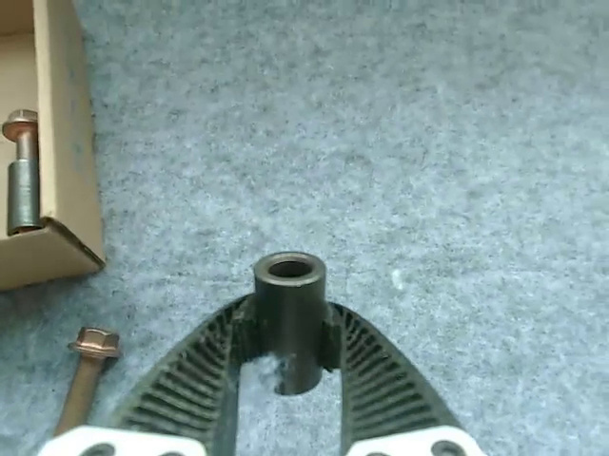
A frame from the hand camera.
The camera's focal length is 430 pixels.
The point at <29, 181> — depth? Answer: 18.8 cm.
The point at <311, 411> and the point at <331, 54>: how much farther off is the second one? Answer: 6.3 cm.
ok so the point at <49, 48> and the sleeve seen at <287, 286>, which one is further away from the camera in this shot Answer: The point at <49, 48>.
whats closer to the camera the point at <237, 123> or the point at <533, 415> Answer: The point at <533, 415>.
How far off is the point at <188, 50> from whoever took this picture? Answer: 23.9 cm.
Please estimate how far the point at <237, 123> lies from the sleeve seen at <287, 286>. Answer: 13.9 cm.
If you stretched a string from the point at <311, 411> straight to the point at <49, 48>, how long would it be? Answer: 18.5 cm.
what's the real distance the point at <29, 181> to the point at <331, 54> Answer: 16.0 cm.
